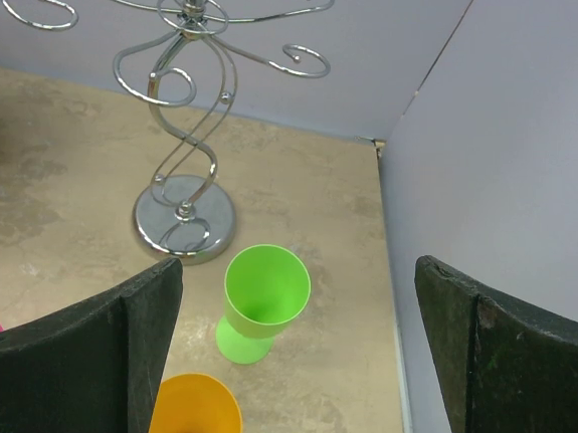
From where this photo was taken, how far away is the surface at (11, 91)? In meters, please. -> Approx. 0.642 metres
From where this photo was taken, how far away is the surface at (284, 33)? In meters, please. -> Approx. 0.622 metres
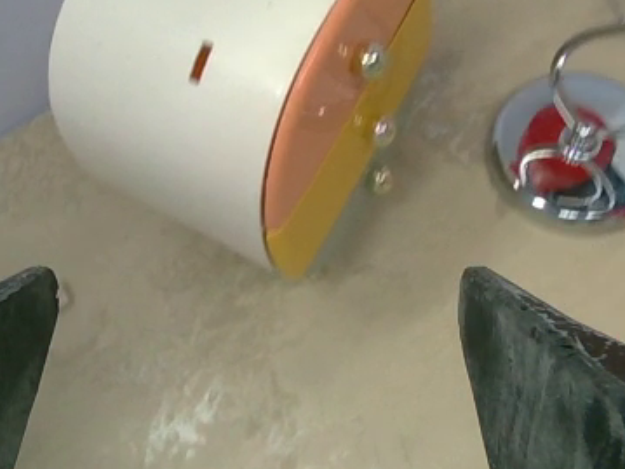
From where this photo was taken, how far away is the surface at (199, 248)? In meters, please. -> Approx. 0.592 metres
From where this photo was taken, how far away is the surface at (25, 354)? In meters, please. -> Approx. 0.131 metres
